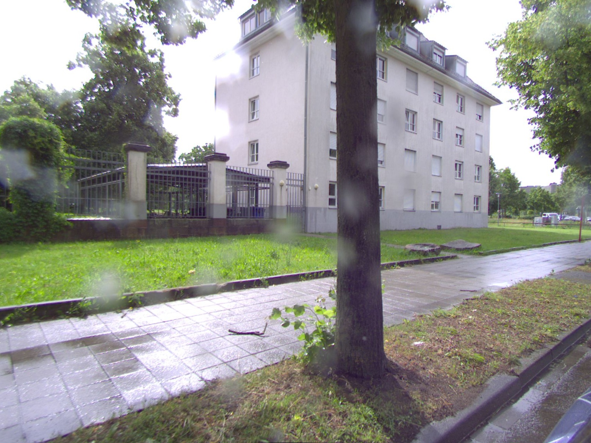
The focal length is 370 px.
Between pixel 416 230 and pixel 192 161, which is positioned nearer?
pixel 192 161

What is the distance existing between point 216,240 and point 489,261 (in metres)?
8.92

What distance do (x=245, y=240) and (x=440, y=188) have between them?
20.1 metres

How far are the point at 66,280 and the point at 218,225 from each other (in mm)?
9794

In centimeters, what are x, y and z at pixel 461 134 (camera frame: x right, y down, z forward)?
(1417, -716, 3126)

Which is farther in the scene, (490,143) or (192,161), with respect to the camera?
(490,143)

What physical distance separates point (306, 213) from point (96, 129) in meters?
20.1

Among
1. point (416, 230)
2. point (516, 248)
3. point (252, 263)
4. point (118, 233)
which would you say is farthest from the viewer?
point (416, 230)

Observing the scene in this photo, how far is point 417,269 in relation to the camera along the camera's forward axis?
886 cm

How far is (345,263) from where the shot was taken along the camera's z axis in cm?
915

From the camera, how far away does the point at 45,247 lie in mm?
10503

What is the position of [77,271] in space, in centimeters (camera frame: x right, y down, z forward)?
(-423, 94, 710)

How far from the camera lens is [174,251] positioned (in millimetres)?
10601

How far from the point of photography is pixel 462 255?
11.7m

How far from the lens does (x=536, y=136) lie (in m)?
10.8

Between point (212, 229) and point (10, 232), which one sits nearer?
point (10, 232)

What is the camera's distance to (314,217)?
19.8 m

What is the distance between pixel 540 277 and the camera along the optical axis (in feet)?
26.1

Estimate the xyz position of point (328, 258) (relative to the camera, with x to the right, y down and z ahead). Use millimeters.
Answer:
(879, 941, 9685)

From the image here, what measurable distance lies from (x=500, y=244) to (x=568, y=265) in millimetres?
4974

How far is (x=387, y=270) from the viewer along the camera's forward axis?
8.66 meters

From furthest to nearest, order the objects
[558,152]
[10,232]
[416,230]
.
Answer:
1. [416,230]
2. [10,232]
3. [558,152]

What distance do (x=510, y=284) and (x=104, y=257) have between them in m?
8.85
